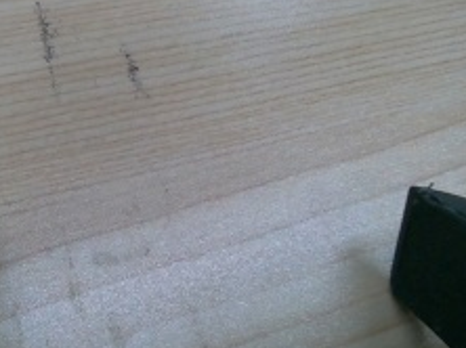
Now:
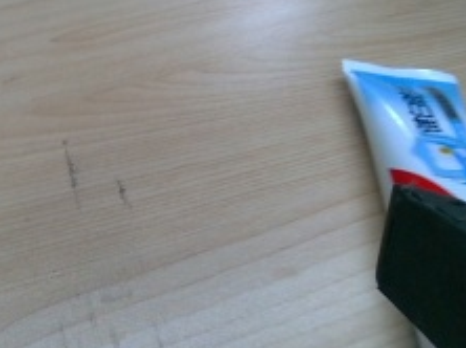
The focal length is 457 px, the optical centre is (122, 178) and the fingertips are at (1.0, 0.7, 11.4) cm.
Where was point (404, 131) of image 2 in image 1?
out of view
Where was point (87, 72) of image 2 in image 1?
out of view
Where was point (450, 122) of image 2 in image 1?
out of view
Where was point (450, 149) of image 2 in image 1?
out of view
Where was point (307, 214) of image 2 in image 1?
[458, 122]
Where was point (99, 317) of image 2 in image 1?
[88, 292]
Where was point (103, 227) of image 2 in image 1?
[99, 129]
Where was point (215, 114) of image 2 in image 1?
out of view
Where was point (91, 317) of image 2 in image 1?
[73, 292]
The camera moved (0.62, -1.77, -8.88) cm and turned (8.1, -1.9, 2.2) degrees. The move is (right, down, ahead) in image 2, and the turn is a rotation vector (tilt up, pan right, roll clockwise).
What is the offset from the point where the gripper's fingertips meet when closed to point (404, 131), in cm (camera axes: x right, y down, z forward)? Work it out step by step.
Match in image 1: out of view, so can't triangulate
Depth by eye: about 19.5 cm
Right of the camera = (x - centre x) * depth / focal length = (404 - 122) * 19.5 / 457 = 12.0 cm
Down from the camera = (y - centre y) * depth / focal length = (131 - 178) * 19.5 / 457 = -2.0 cm
Offset = (right, down, depth) - fingertips = (12.0, -2.0, 19.5) - (1.0, 0.7, 11.4) = (11.0, -2.7, 8.1) cm
Between the fingers? no
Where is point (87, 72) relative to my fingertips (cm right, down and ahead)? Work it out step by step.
Match in image 1: out of view, so can't triangulate
Depth by eye: about 26.0 cm
Right of the camera = (x - centre x) * depth / focal length = (87 - 122) * 26.0 / 457 = -2.0 cm
Down from the camera = (y - centre y) * depth / focal length = (72 - 178) * 26.0 / 457 = -6.0 cm
Offset = (right, down, depth) - fingertips = (-2.0, -6.0, 26.0) - (1.0, 0.7, 11.4) = (-3.0, -6.7, 14.6) cm
Between the fingers? no
